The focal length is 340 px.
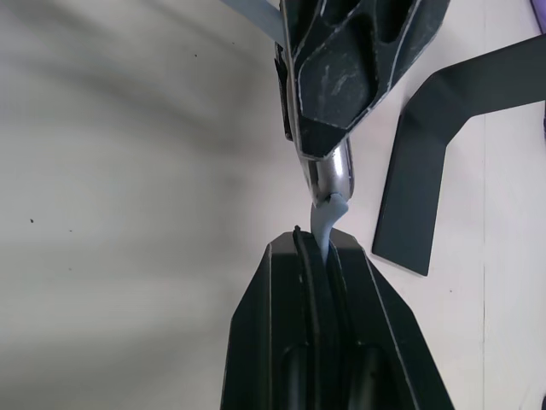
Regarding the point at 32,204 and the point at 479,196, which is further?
the point at 479,196

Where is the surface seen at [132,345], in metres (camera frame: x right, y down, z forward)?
(-0.046, 0.046, 0.108)

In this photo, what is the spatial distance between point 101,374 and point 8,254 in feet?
0.149

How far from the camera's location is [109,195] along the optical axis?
0.356 feet

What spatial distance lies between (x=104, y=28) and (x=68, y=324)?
3.74 inches

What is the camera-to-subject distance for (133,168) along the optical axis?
11.3 centimetres

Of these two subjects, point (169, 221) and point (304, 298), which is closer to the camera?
point (304, 298)

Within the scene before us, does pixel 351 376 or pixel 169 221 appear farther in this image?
pixel 169 221

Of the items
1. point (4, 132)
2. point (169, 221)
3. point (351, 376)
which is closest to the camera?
point (351, 376)

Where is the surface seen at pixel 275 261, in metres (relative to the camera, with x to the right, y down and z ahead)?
(0.000, 0.013, 0.073)

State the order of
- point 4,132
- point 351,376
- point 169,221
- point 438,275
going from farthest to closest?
point 438,275
point 169,221
point 4,132
point 351,376

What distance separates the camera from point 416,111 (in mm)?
217

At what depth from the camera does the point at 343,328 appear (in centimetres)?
6.0

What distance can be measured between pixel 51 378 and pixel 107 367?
0.015 meters

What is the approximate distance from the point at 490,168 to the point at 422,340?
28.2 cm

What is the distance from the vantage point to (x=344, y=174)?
0.069 m

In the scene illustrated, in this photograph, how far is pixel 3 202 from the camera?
9.3 cm

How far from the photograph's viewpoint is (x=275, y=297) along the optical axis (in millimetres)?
64

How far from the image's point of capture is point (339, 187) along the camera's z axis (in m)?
0.070

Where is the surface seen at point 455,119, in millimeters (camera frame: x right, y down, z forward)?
(124, -58, 226)

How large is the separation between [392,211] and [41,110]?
17.5 cm

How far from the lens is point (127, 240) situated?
110 millimetres

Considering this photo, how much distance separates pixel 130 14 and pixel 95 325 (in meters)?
0.104
